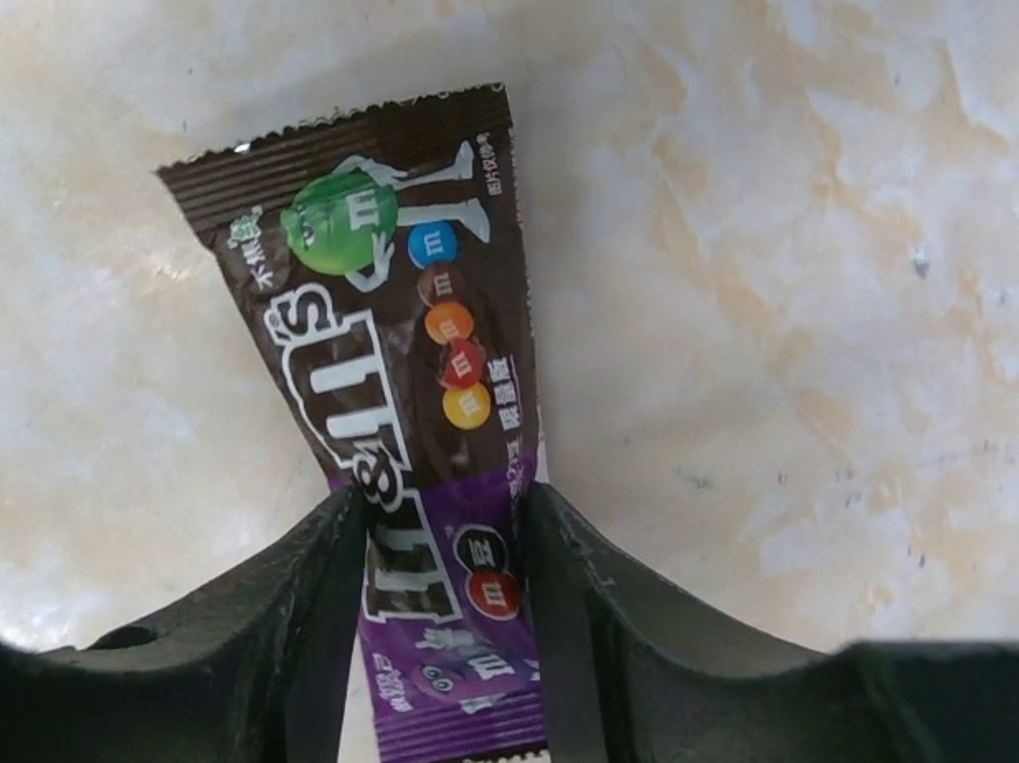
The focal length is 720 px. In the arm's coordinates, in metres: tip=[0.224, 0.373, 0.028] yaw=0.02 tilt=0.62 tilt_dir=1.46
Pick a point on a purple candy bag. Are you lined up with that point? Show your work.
Purple candy bag: pixel (349, 213)
Where the gripper would land, going straight down: (445, 499)
Error right in the picture ≈ -0.018 m
Error up in the picture ≈ 0.057 m
Picture right, in the arm's axes = (cos(yaw), sin(yaw)) = (cos(0.02), sin(0.02)) = (1.000, 0.020)
Picture up, in the arm's axes = (-sin(yaw), cos(yaw)) = (-0.020, 1.000)
Move = error right × picture right + error up × picture up = -0.018 × (1.000, 0.020) + 0.057 × (-0.020, 1.000) = (-0.019, 0.057) m
Goal = tip + move = (0.224, 0.373) + (-0.019, 0.057) = (0.205, 0.430) m
Distance to move = √((-0.019)² + 0.057²) = 0.060 m
Lined up (within 0.02 m)? 0.060 ≥ 0.02, so no
